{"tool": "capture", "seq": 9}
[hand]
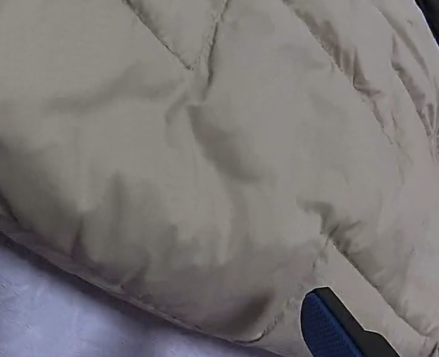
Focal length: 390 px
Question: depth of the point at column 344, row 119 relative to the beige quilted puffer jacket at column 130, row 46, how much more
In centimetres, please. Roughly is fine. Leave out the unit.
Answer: 6

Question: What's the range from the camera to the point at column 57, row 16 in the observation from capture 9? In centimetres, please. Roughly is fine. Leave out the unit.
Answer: 8

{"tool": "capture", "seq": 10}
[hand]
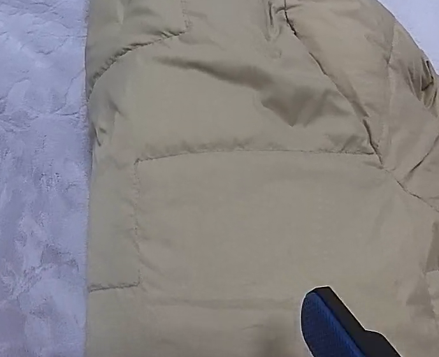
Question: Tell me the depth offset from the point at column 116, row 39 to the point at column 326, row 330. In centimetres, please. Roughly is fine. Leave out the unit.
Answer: -11

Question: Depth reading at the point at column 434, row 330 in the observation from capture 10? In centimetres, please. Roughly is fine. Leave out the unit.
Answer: 16

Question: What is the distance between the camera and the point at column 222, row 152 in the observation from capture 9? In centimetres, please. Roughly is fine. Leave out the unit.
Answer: 11

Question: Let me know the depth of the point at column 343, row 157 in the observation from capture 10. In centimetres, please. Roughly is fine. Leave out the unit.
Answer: 19

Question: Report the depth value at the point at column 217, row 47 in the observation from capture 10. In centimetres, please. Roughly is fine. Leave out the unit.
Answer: 19

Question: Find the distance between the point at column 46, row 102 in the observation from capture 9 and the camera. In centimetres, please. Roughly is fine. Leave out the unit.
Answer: 8

